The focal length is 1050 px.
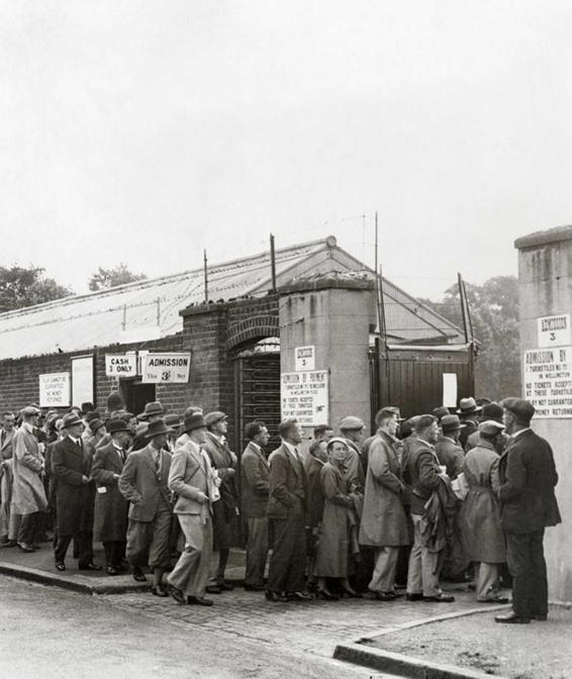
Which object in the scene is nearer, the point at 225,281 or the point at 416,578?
the point at 416,578

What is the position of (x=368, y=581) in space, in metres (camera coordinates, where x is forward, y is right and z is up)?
(11.23, 0.88, -2.59)

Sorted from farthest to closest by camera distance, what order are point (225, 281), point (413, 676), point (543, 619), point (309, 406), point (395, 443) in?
point (225, 281), point (309, 406), point (395, 443), point (543, 619), point (413, 676)

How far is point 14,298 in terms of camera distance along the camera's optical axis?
55625mm

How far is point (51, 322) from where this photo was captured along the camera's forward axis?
28.0m

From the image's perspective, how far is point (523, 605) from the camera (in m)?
8.98

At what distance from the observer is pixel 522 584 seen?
9.01 m

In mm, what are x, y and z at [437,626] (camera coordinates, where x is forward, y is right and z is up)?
(8797, 1266, -2410)

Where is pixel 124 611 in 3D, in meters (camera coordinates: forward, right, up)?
(10.08, -1.55, -2.62)

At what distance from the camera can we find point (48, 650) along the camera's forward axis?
8.00 meters

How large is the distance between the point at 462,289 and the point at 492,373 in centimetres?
4005

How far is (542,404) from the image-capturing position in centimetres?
1025

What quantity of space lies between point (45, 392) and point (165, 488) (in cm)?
1010

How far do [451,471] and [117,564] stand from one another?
416cm

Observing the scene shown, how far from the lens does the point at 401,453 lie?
11.0 m

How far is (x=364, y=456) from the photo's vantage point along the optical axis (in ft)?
37.7

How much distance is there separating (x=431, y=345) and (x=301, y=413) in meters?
3.69

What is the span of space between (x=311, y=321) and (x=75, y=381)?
843 cm

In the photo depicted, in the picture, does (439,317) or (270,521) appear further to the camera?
(439,317)

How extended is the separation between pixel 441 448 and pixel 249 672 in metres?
4.80

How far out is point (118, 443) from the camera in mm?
12906

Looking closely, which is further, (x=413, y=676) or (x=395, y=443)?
(x=395, y=443)

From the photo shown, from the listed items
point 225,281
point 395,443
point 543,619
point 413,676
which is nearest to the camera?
point 413,676
